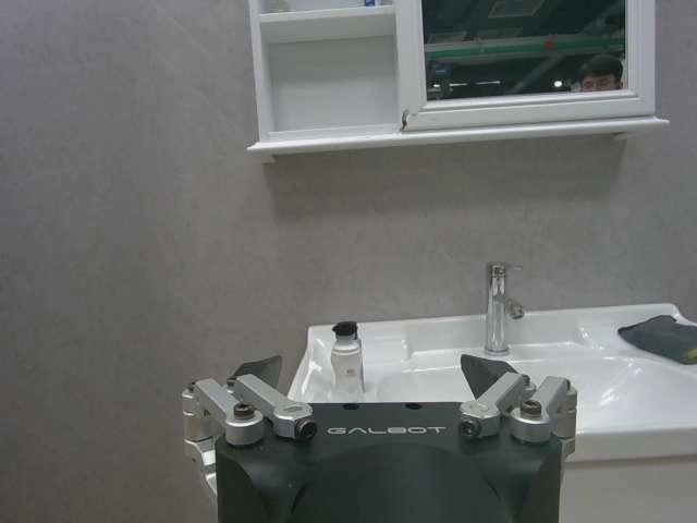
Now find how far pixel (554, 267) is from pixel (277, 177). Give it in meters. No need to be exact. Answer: 0.63 m.
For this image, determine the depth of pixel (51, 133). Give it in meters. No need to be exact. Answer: 0.91 m.
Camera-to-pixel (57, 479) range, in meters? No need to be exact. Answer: 0.98 m.
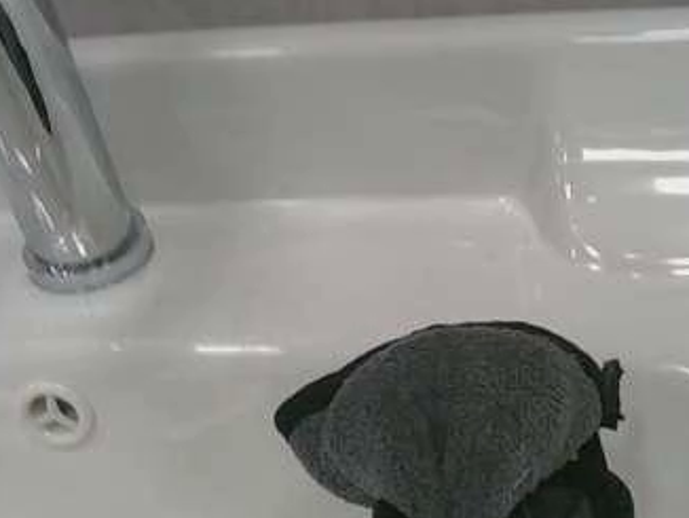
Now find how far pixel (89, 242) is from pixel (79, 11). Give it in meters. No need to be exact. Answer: 0.10 m.
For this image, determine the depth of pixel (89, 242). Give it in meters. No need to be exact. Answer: 0.32 m.
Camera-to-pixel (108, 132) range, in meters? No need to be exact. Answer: 0.34 m.
